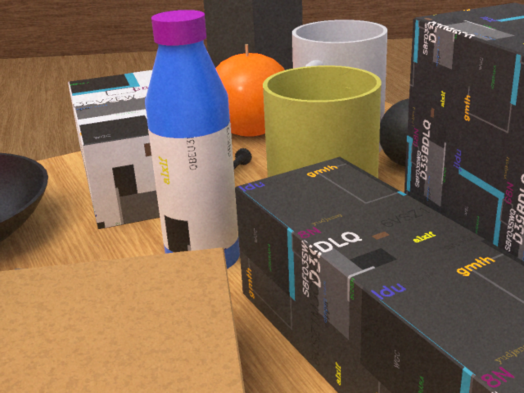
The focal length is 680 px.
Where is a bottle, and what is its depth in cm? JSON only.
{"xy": [191, 140], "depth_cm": 39.2}
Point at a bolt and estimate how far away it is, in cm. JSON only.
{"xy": [241, 157], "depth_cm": 57.6}
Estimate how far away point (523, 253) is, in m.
0.303
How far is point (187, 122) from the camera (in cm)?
38.7
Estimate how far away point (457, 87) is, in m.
0.323
